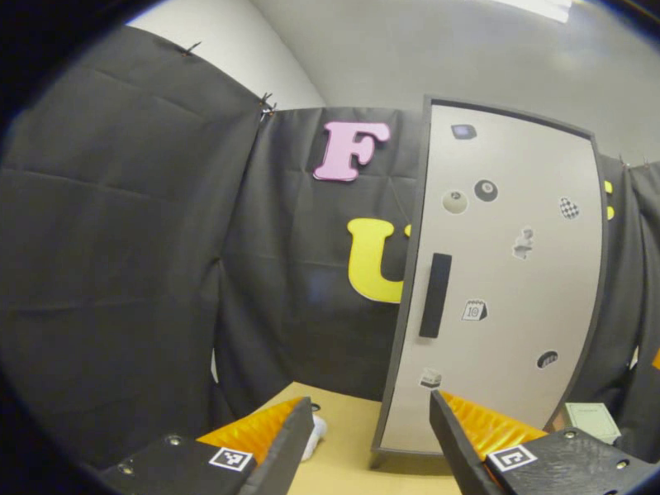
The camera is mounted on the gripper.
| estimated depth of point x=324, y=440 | 60 cm. |
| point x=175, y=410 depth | 75 cm. |
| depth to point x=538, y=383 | 32 cm. |
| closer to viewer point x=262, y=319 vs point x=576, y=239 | Point x=576, y=239. |
